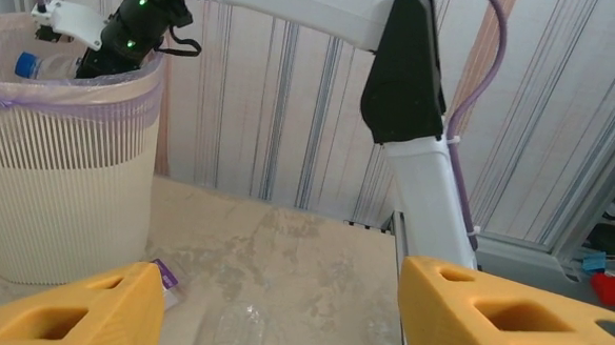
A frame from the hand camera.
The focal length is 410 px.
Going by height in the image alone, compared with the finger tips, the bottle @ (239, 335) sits lower.
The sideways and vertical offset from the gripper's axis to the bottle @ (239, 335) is 4.1 cm left and 33.7 cm down.
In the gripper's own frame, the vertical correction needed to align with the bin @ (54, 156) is 14.4 cm down.
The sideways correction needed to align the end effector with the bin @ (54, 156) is 23.4 cm left.
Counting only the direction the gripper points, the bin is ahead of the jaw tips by 30.1 cm.
